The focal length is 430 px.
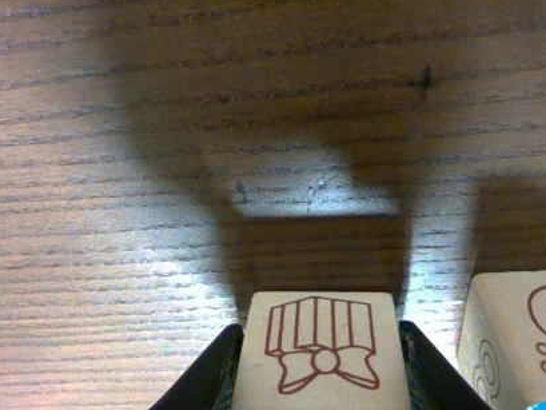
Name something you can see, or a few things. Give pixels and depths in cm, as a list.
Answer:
- cream block [321,330]: 8.5 cm

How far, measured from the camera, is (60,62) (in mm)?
72

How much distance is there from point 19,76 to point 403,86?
63mm

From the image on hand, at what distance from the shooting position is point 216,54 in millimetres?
69

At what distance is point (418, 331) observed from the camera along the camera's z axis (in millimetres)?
84

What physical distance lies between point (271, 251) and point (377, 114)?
35mm

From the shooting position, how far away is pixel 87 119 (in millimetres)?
77

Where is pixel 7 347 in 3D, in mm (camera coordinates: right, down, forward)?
(-64, 35, 112)

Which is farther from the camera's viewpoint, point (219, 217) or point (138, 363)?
point (138, 363)

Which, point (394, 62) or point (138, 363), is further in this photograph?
point (138, 363)

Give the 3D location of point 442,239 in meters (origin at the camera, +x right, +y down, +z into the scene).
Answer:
(0.034, 0.007, 0.084)

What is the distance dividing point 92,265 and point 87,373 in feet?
0.123

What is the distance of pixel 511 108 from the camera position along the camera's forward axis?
0.069 meters

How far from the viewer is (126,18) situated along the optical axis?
0.068 meters

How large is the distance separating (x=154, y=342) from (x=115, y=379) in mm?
19

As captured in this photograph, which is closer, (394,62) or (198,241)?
(394,62)

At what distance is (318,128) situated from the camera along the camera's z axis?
7.4 centimetres

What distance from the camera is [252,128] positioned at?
0.075 meters
